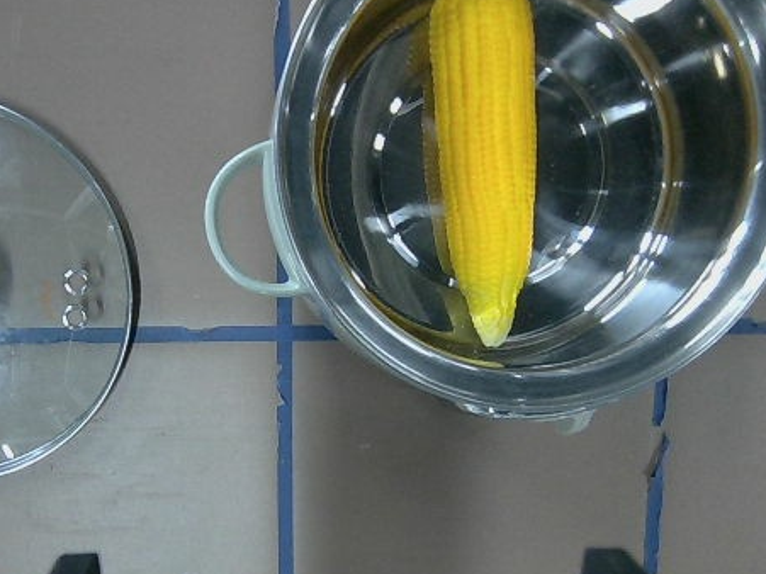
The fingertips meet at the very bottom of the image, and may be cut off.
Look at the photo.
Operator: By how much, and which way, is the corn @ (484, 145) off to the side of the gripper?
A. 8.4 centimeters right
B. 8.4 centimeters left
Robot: A
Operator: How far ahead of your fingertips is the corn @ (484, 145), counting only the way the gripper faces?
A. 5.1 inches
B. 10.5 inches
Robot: B
